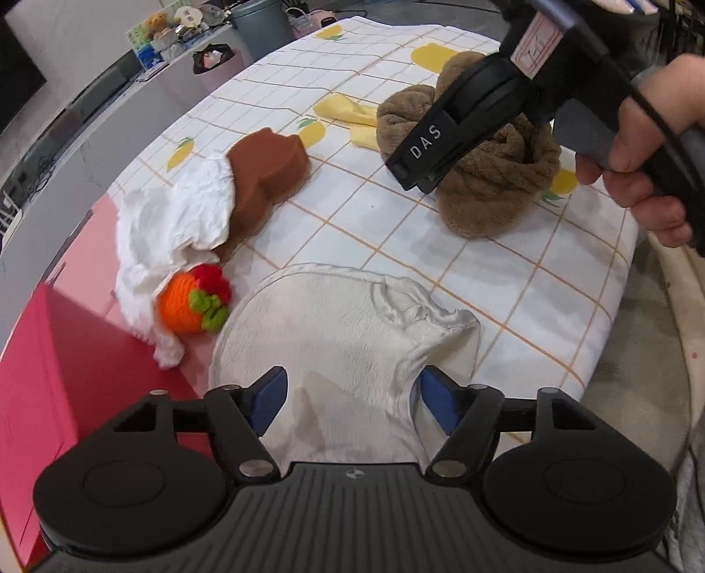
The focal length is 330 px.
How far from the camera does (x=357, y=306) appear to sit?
19.7cm

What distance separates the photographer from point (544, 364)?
160 mm

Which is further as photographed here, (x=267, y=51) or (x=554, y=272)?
(x=267, y=51)

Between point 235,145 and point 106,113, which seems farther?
point 106,113

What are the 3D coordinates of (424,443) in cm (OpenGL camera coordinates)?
(3.7, -7.6, -15.7)

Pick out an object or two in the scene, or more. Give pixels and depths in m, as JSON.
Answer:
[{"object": "cream slipper", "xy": [347, 347], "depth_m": 0.187}, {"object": "yellow cloth", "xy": [347, 115], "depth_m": 0.284}, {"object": "brown sponge", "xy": [264, 172], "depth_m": 0.238}, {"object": "grey bin", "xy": [260, 26], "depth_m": 1.094}, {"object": "orange knitted fruit", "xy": [190, 303], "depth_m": 0.195}, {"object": "brown slipper", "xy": [489, 176], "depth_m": 0.187}]

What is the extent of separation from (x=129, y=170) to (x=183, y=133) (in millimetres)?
99

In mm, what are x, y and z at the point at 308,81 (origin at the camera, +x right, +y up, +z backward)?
(-58, 273, -353)

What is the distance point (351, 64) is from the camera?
0.35 metres

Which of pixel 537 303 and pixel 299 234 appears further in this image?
pixel 299 234

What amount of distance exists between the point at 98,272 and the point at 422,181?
13.57 inches

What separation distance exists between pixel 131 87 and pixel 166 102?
9.74 inches

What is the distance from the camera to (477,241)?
0.664 ft

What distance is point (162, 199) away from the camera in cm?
23.6

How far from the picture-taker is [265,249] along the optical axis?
0.24 m

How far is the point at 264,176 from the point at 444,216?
0.452 ft

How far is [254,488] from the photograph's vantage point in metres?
0.05

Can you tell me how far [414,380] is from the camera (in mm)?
166
